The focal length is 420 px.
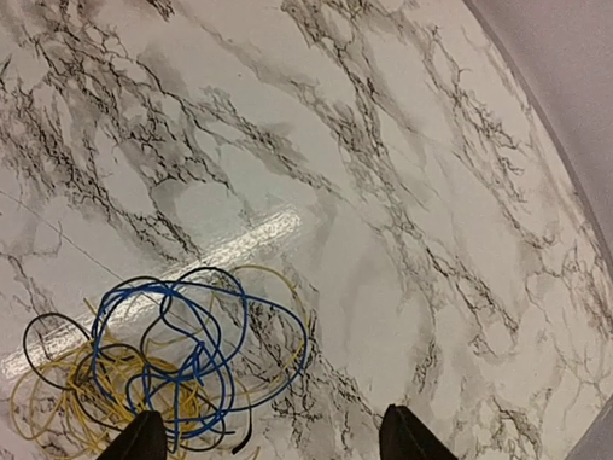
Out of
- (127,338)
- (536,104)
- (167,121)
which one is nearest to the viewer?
(127,338)

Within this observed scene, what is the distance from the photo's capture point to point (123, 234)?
25.8cm

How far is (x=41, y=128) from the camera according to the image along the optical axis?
0.250m

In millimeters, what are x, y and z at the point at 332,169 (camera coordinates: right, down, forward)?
(20, -45, 313)

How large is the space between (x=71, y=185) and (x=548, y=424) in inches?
18.59

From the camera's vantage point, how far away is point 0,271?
0.740 ft

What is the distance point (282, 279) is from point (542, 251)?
26.5cm

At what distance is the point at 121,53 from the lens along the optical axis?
0.278 meters

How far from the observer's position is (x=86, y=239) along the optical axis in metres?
0.249

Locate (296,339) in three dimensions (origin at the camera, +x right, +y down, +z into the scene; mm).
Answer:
(-6, 76, 281)

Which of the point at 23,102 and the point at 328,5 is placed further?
the point at 328,5

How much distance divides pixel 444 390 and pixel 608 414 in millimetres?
286

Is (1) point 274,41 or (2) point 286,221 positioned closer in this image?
(2) point 286,221

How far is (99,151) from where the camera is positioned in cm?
26.1

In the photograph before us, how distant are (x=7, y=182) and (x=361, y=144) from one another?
0.269 meters

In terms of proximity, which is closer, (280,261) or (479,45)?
(280,261)

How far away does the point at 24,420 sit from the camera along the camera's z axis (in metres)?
0.213

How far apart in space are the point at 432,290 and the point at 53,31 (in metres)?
0.370

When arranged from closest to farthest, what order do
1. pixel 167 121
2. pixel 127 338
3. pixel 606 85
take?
pixel 127 338
pixel 167 121
pixel 606 85

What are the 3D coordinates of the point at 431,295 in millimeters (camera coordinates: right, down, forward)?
(100, 52, 320)

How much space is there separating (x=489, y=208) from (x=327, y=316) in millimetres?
183

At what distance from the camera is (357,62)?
0.340 m

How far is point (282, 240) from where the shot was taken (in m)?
0.291
